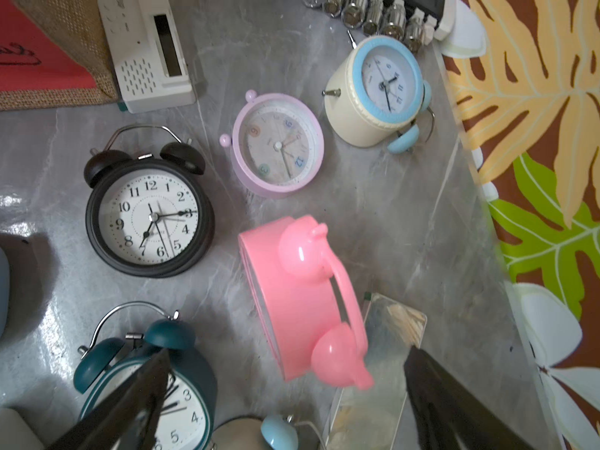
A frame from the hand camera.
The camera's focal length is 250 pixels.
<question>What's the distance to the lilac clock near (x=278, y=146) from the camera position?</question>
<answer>About 0.228 m from the camera.</answer>
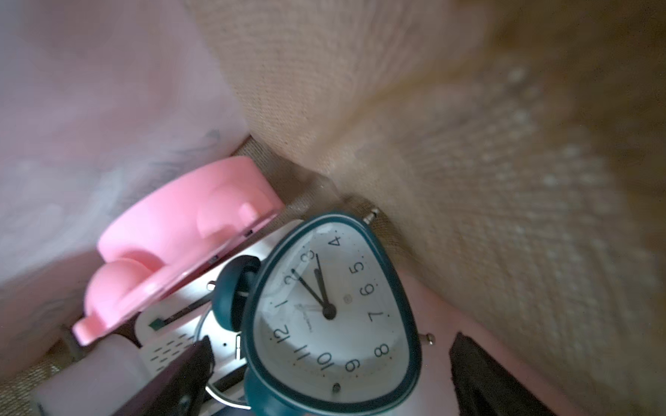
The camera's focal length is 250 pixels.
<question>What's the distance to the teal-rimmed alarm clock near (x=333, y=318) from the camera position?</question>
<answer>About 0.116 m from the camera.</answer>
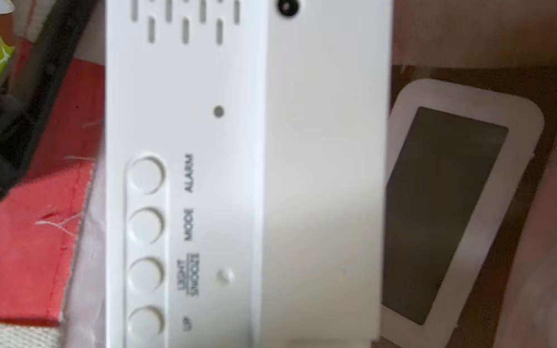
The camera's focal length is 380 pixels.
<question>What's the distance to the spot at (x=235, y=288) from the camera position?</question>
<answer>About 0.075 m from the camera.</answer>
